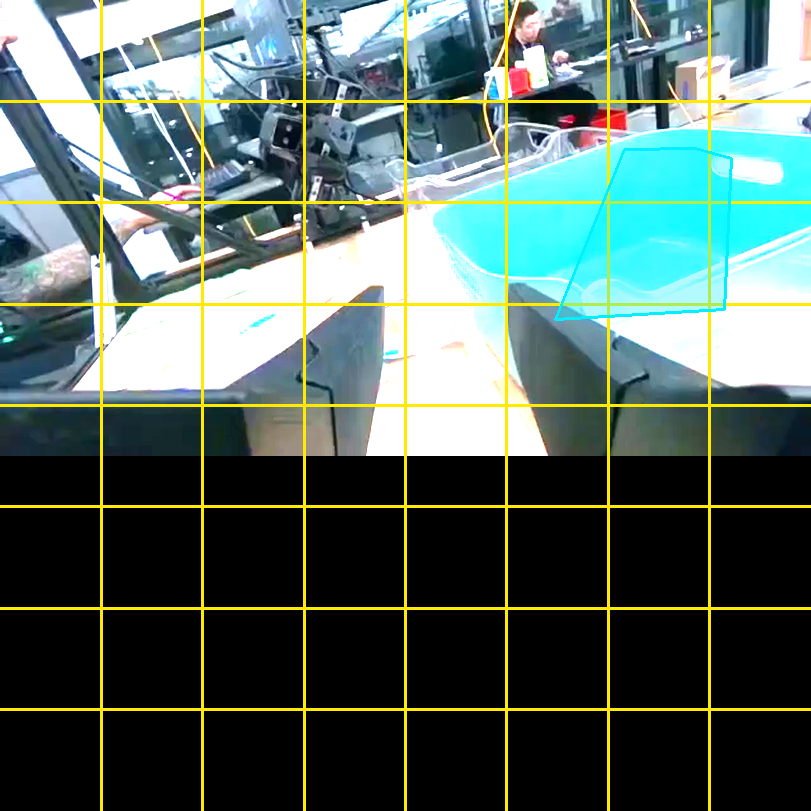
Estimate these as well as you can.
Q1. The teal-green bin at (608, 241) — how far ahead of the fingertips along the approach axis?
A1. 0.306 m.

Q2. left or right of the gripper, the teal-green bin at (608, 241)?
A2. Right.

